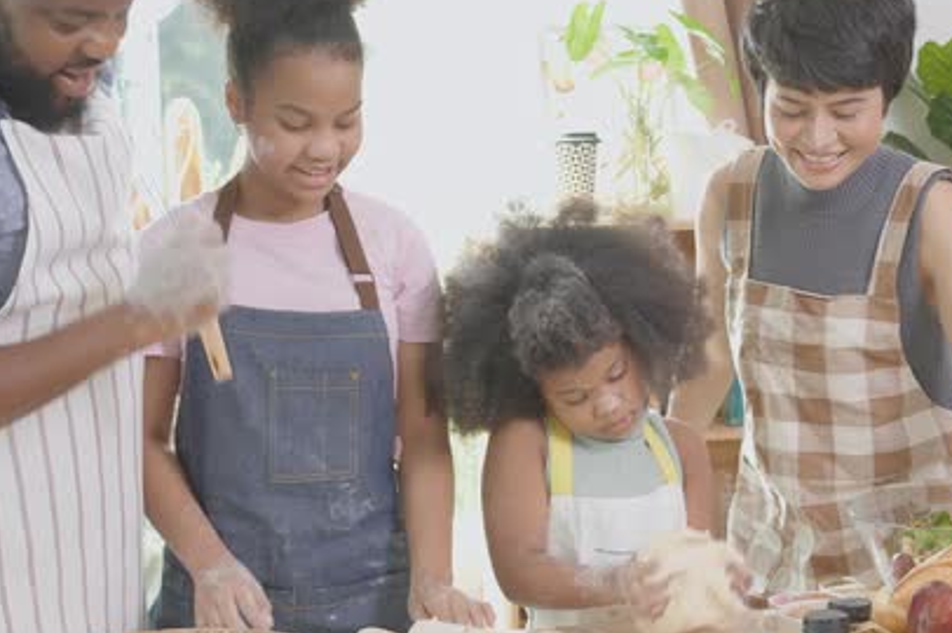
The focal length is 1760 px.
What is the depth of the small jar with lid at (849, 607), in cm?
188.6
